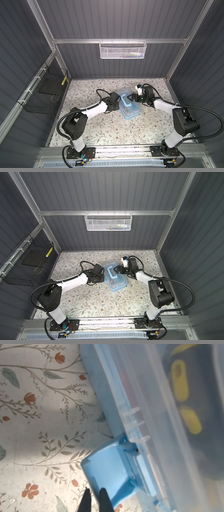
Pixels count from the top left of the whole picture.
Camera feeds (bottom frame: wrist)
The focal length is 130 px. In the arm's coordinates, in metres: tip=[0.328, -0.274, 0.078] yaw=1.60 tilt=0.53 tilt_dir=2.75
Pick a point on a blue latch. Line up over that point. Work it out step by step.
Blue latch: pixel (109, 472)
Spot straight below the gripper: (80, 467)
Offset right in the picture ≈ 0.018 m
Offset up in the picture ≈ 0.010 m, ignoring height (the point only appears below the landing spot because of the viewpoint)
Picture right, in the arm's axes = (cos(yaw), sin(yaw)) = (cos(1.60), sin(1.60)) = (-0.029, 1.000)
Picture up, in the arm's axes = (-sin(yaw), cos(yaw)) = (-1.000, -0.029)
Move = offset right × picture right + offset up × picture up = 0.018 × (-0.029, 1.000) + 0.010 × (-1.000, -0.029) = (-0.011, 0.018) m
New position = tip + move = (0.328, -0.274) + (-0.011, 0.018) = (0.317, -0.256) m
Distance to move = √((-0.011)² + 0.018²) = 0.021 m
Lined up before the move (within 0.02 m)? 0.021 ≥ 0.02, so no
